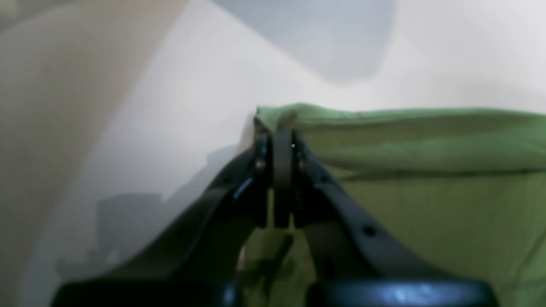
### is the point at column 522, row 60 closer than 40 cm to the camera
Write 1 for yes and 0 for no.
1

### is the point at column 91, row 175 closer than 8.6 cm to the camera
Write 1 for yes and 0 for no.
0

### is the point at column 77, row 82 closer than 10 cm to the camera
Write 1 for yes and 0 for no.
0

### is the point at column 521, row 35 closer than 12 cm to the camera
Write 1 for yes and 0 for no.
0

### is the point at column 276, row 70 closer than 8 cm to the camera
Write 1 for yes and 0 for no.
0

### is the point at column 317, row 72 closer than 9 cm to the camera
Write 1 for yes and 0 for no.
0

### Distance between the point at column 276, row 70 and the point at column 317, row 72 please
4 cm

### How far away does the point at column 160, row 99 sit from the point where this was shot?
19 cm

